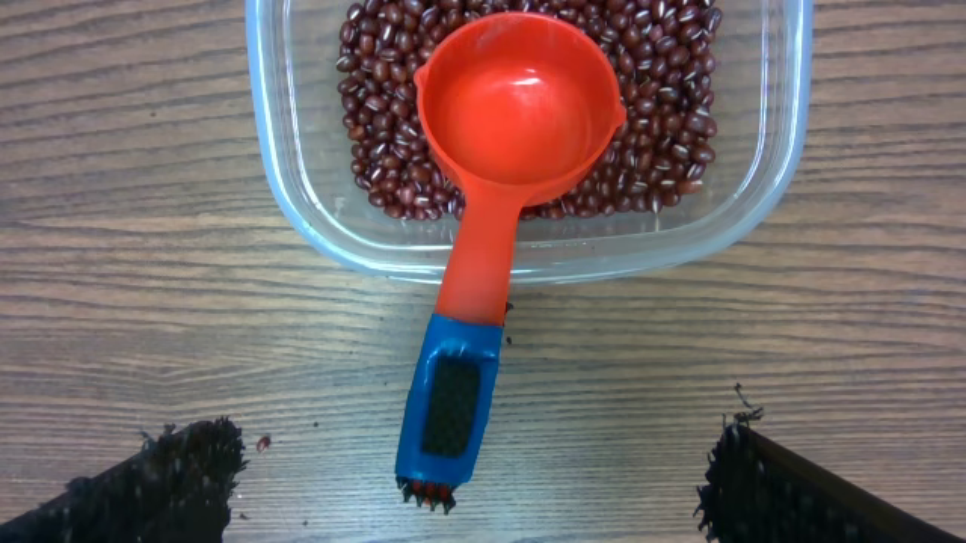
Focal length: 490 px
Fingertips: closer than 10 cm to the bowl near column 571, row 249? True or false?
Answer:
True.
Fingertips: closer than 6 cm to the scoop near column 518, row 103? True or false?
Answer:
False.
